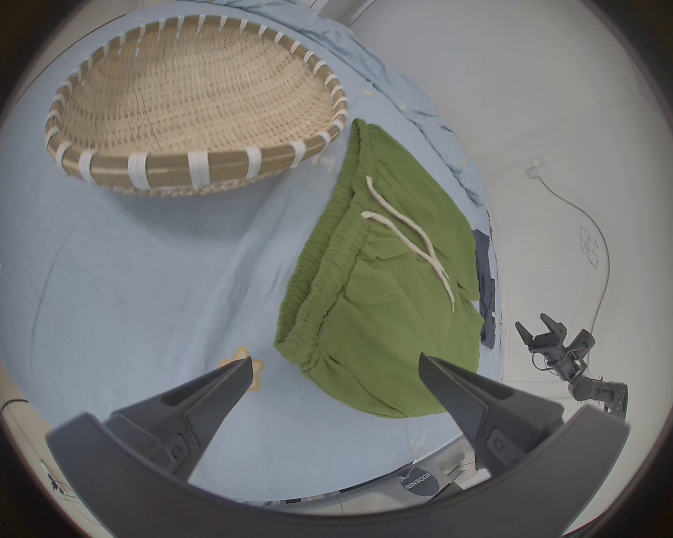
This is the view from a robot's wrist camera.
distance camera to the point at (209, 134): 13.2 cm
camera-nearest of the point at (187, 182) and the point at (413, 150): The point at (187, 182)
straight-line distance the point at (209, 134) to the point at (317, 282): 18.3 cm
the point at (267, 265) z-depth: 14.9 cm
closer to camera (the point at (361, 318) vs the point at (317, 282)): The point at (317, 282)
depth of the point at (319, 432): 13.8 cm
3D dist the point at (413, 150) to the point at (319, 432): 58.3 cm
